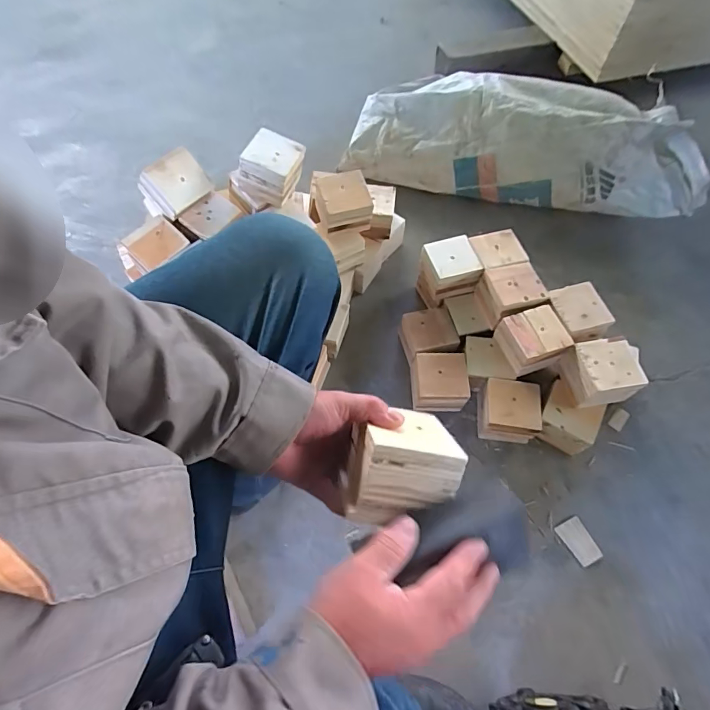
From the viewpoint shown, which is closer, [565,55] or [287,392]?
[287,392]

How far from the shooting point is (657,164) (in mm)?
1161

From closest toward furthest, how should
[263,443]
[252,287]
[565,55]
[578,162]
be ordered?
[263,443] → [252,287] → [578,162] → [565,55]

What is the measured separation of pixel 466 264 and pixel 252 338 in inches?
22.67

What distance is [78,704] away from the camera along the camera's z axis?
178 mm

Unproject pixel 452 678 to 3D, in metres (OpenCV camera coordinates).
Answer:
(0.147, 0.494, 0.685)

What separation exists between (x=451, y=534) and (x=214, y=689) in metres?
0.200

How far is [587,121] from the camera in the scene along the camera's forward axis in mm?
1101

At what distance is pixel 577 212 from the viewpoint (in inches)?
45.73

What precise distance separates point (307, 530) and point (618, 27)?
162.9 centimetres

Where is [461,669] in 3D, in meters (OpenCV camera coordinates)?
(0.162, 0.483, 0.691)

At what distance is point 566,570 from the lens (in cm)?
75.9

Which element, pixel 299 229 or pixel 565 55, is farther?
pixel 565 55

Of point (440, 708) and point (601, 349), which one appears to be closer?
point (440, 708)

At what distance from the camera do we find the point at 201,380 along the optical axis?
14.56 inches

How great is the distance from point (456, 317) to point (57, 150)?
1.229 meters

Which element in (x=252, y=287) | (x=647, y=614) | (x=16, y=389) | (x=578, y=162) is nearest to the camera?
(x=16, y=389)

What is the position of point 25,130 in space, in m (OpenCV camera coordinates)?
(-0.992, -0.674, 1.272)

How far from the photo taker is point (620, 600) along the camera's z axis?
74.2 centimetres

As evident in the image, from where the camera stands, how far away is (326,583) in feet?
1.046

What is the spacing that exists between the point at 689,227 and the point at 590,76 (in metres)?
0.635

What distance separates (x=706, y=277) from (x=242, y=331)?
1.188m

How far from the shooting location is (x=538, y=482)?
83.5 cm
